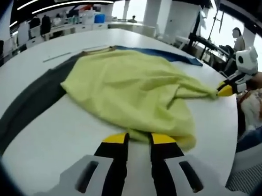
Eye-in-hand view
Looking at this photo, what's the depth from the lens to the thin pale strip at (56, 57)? 10.8 in
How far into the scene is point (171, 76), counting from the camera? 8.6 in
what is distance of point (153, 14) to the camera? 112.7 in
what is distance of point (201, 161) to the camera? 3.8 in
